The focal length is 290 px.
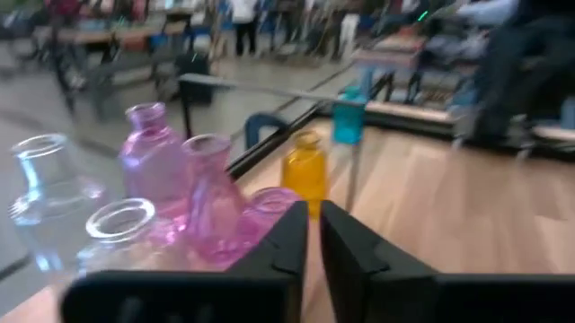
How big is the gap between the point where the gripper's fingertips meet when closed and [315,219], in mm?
6

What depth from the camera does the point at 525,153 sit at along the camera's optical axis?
52.6 centimetres

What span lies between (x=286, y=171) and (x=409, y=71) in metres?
1.384

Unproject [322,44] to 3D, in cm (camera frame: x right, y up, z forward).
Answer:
(58.4, 208.5, 504.9)

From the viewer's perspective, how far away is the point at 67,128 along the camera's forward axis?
2.891 meters

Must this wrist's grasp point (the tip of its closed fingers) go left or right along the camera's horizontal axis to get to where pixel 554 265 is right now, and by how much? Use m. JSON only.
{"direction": "right", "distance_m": 0.281}

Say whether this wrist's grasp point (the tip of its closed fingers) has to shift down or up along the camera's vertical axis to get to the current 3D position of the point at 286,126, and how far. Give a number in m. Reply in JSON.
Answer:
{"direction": "up", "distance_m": 0.094}

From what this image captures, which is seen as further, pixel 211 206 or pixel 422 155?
pixel 422 155

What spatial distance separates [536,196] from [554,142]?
18.7 centimetres

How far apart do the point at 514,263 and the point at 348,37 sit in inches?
209.73

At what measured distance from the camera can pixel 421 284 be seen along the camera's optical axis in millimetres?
40

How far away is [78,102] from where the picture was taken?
136.44 inches

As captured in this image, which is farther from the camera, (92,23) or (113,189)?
(92,23)

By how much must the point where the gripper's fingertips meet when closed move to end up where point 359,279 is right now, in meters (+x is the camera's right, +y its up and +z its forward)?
(0.005, -0.006, -0.047)

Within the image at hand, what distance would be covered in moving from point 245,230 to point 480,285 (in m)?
0.179

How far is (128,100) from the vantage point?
3.597 meters

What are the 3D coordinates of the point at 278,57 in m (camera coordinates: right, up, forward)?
(-0.201, 1.889, 5.162)

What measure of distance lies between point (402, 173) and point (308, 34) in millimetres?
5064

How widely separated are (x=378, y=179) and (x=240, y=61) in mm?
5110

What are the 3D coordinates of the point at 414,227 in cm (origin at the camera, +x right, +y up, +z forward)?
(16.0, -8.1, 37.1)

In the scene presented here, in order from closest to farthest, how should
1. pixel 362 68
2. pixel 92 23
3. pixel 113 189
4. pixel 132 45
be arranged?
pixel 362 68 < pixel 113 189 < pixel 92 23 < pixel 132 45

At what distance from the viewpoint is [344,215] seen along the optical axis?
89 millimetres

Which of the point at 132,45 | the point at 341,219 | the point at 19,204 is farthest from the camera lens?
the point at 132,45

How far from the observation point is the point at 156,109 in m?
0.247

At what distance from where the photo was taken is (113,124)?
299.5cm

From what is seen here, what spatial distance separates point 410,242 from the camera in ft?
1.137

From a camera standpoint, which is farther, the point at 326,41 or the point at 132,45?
the point at 326,41
